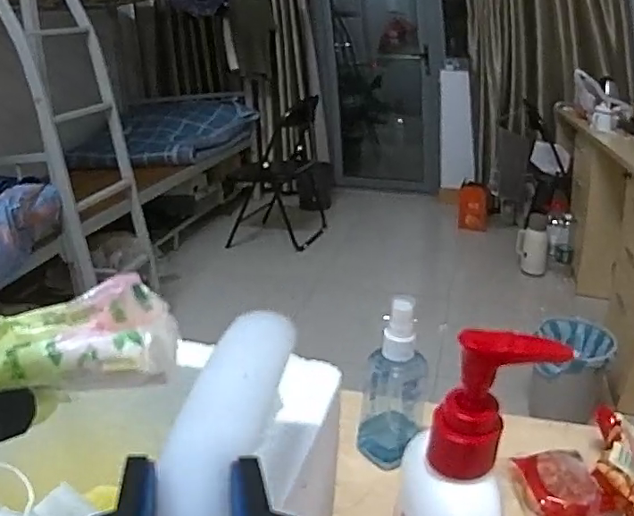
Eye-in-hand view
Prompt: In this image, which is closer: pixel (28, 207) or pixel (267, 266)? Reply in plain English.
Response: From the camera's viewpoint, the closer of pixel (28, 207) and pixel (267, 266) is pixel (28, 207).

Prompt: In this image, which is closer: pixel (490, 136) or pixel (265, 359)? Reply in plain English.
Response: From the camera's viewpoint, the closer of pixel (490, 136) and pixel (265, 359) is pixel (265, 359).

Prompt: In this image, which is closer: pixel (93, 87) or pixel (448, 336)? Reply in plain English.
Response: From the camera's viewpoint, the closer of pixel (93, 87) and pixel (448, 336) is pixel (448, 336).

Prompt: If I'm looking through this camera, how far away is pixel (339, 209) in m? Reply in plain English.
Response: Pixel (339, 209) has a depth from the camera of 3.45m.

